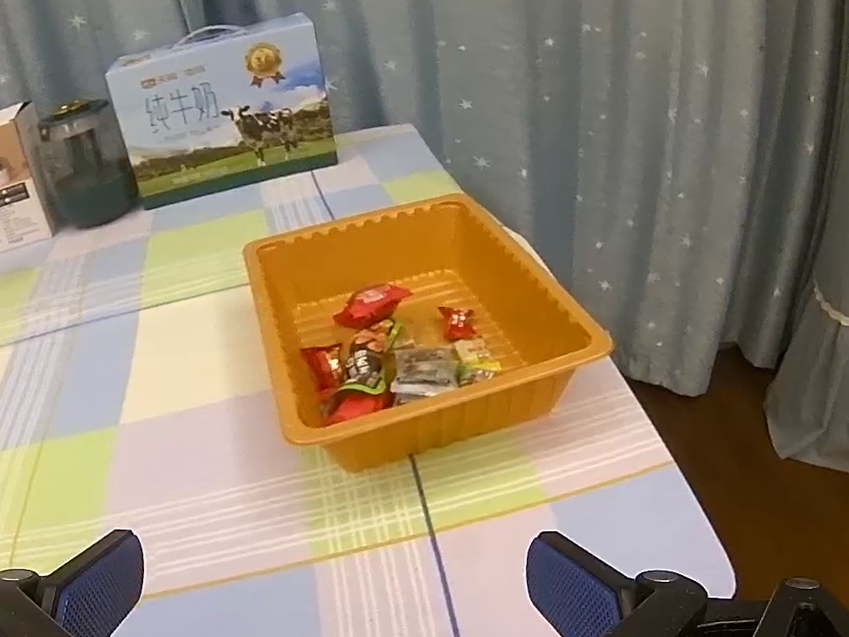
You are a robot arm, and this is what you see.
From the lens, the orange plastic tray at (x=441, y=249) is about 24 inches away.
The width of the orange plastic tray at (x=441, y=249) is 8 inches.
